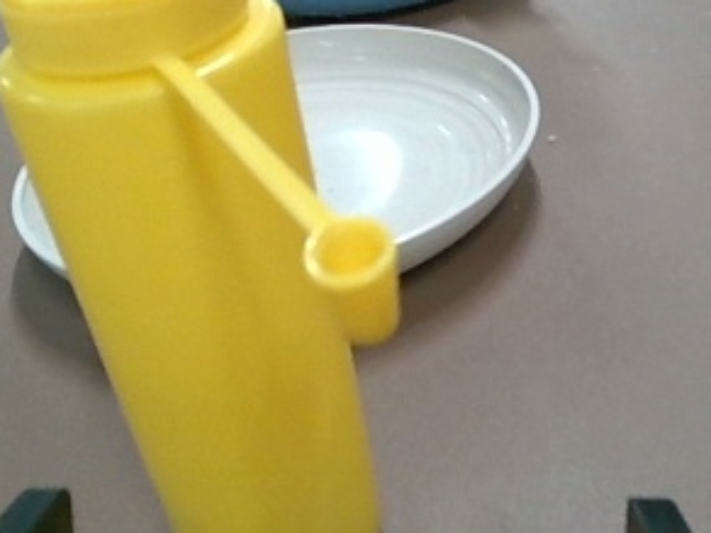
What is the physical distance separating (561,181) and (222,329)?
21.2 centimetres

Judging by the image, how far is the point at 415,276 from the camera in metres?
0.31

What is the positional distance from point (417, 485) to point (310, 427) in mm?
69

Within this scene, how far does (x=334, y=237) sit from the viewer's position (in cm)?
9.9

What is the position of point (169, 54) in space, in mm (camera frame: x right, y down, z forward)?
(-26, -30, 134)

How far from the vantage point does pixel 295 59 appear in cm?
43.3

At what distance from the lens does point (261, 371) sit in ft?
0.56

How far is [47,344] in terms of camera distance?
12.50 inches

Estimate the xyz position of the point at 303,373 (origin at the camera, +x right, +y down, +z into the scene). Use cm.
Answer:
(-0.9, 1.9, 17.6)

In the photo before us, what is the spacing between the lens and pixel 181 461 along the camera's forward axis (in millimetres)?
188

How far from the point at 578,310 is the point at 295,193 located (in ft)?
0.64

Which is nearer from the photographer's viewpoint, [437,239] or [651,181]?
[437,239]

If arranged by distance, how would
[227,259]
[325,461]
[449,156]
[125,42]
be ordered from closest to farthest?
[125,42]
[227,259]
[325,461]
[449,156]

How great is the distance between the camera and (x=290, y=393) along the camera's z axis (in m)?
0.18

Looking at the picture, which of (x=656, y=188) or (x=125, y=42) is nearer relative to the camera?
(x=125, y=42)

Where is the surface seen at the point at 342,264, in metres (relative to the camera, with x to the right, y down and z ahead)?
(-0.001, 0.000, 0.098)

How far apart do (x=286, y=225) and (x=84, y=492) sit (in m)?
0.14

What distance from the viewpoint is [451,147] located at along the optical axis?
0.36 metres

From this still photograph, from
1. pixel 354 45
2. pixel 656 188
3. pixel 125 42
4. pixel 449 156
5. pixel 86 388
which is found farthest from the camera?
pixel 354 45

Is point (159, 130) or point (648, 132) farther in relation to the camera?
point (648, 132)

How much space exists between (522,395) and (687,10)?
0.28 meters

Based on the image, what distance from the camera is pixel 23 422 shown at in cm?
28.9

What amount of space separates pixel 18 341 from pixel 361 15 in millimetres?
273
